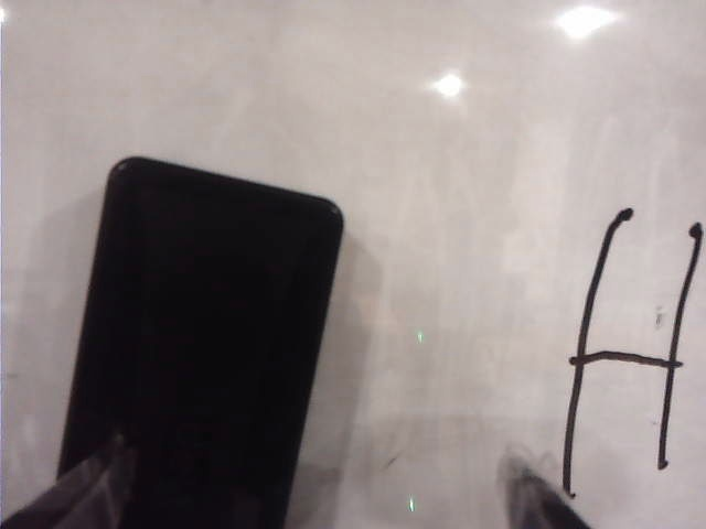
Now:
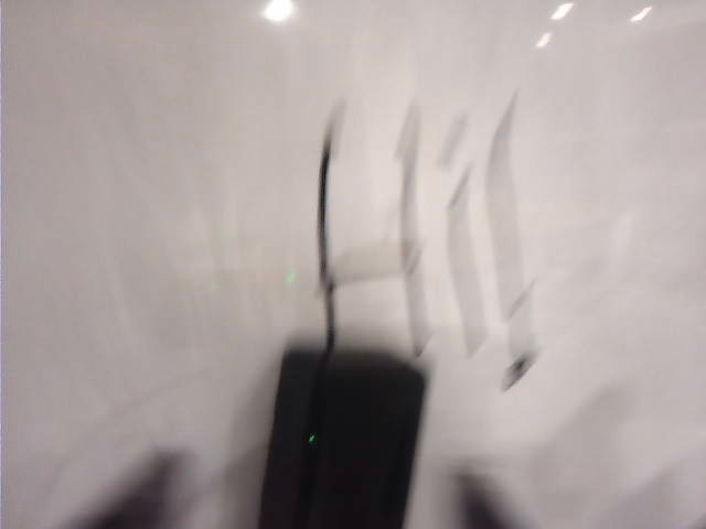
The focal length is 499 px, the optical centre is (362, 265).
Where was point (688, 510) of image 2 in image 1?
out of view
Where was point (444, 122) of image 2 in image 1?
out of view
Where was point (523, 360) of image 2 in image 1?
out of view
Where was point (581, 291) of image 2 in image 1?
out of view
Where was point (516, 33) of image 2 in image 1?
out of view
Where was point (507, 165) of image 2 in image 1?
out of view
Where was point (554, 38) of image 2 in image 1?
out of view
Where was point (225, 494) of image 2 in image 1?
out of view
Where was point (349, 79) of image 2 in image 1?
out of view
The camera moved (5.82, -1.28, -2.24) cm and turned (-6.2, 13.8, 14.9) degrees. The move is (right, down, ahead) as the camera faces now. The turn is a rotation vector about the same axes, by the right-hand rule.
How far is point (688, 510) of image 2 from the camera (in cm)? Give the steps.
Match in image 1: out of view, so can't triangulate
Estimated depth ≈ 35.8 cm
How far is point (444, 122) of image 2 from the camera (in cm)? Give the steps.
Match in image 1: out of view, so can't triangulate
Estimated depth ≈ 19.3 cm
